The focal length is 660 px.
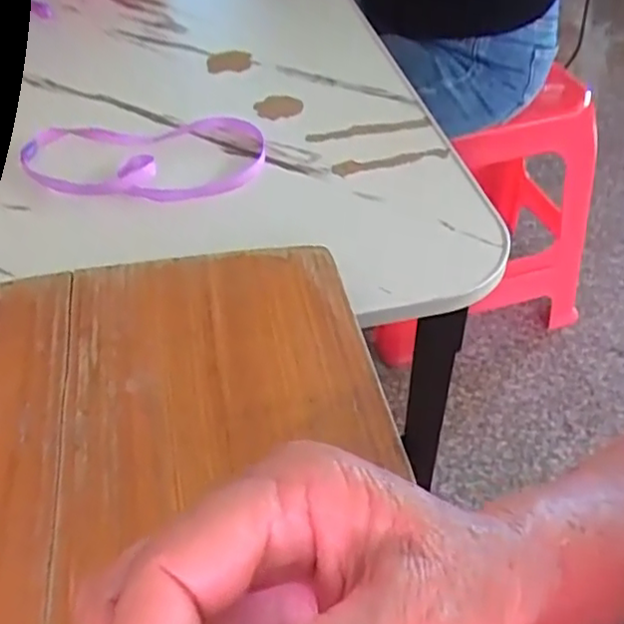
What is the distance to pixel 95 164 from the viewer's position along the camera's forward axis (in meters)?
0.504

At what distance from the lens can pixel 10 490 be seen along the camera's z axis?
0.266 meters

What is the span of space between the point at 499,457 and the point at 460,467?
2.91 inches

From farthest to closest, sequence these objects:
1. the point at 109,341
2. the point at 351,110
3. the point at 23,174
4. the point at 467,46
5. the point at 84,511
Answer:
1. the point at 467,46
2. the point at 351,110
3. the point at 23,174
4. the point at 109,341
5. the point at 84,511

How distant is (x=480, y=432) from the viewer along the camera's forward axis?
3.889 feet

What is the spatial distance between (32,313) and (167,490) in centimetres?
13.2

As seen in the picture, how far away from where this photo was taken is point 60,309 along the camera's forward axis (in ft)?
1.112

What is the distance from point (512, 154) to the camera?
3.693 ft

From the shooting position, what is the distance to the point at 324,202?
0.501m

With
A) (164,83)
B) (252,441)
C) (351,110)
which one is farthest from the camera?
(164,83)

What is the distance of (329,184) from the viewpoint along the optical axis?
1.614 ft

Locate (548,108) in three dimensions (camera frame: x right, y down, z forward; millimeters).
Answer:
(395, -340, 1106)

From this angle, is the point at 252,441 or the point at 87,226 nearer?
the point at 252,441

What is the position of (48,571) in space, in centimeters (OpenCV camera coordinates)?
(-9.7, 9.6, 24.4)

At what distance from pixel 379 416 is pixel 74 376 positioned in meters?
0.142

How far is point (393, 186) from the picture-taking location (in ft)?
1.580

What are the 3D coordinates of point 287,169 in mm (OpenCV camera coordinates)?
(-19, -109, 511)

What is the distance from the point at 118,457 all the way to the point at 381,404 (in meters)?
0.117

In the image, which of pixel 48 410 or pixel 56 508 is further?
pixel 48 410

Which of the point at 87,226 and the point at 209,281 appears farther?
the point at 87,226

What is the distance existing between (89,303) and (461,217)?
248 mm

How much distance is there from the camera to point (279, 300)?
0.348 metres

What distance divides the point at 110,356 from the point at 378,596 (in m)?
0.210
